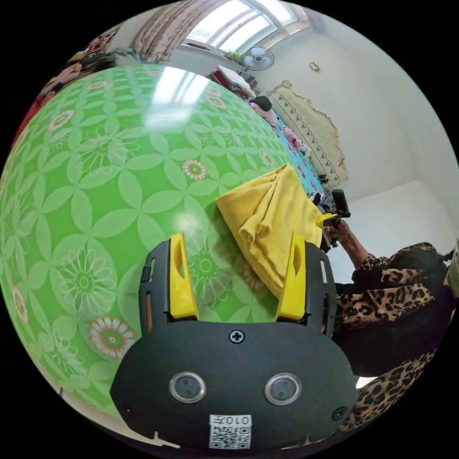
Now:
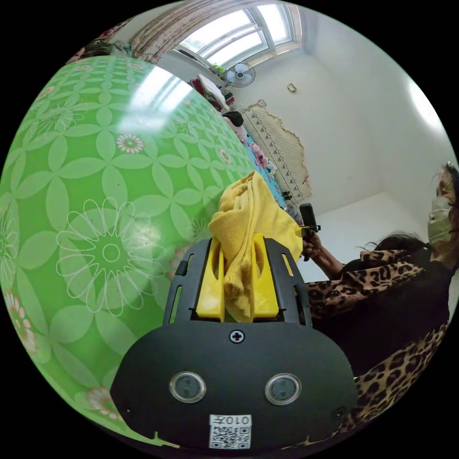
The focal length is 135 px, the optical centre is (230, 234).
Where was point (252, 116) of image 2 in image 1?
[279, 98]
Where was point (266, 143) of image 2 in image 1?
[297, 125]
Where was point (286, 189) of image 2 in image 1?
[322, 172]
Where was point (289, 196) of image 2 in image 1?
[326, 180]
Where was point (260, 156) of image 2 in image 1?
[293, 139]
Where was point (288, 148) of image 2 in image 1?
[321, 129]
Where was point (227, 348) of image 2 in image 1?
on the gripper
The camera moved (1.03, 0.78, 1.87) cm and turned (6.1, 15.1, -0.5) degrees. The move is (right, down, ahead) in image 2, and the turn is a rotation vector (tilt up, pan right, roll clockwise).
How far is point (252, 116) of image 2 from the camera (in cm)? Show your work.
In image 1: (279, 98)
Lens distortion: too large to triangulate
Depth by eye ≈ 200.4 cm
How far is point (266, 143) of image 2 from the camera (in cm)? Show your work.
In image 1: (297, 125)
Lens distortion: too large to triangulate
Depth by eye ≈ 223.5 cm
